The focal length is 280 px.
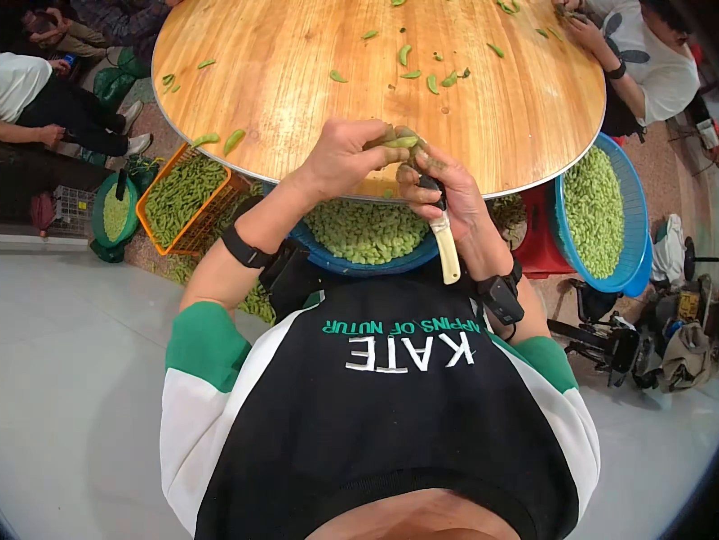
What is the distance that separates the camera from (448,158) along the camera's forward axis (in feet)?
0.956

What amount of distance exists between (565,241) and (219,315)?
0.676 metres

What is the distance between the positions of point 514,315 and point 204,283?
37.8 centimetres

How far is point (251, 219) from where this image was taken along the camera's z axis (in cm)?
28.0

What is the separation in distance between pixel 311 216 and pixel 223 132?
0.285m

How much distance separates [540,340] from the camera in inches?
11.71

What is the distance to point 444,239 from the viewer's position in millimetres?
310

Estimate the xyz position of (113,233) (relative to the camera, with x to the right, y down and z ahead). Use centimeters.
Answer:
(-128.1, -18.1, 101.2)

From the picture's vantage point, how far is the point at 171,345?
0.236 meters

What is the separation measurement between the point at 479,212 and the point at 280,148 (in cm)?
28.8

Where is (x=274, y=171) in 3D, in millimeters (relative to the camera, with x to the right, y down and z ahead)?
(-122, -143, 368)

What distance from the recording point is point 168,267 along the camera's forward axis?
1135mm

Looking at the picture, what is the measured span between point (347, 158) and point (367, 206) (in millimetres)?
316

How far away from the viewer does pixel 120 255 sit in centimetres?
110.5

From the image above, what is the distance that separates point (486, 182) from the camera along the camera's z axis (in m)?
0.360

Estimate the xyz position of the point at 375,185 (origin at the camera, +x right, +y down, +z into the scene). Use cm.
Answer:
(2.3, -11.4, 36.3)

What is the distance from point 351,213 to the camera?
0.559 meters
